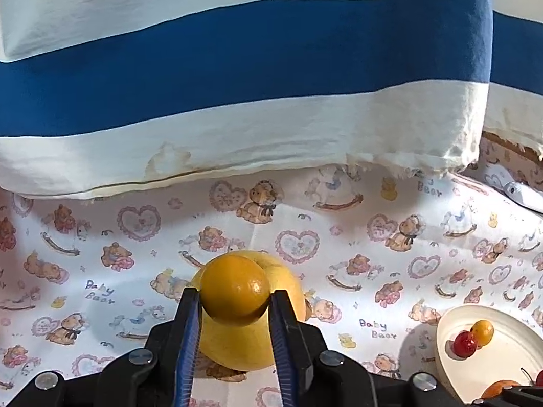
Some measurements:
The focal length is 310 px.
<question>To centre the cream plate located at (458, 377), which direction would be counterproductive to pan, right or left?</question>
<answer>Left.</answer>
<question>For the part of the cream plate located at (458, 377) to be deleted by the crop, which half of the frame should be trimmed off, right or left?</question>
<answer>Right.</answer>
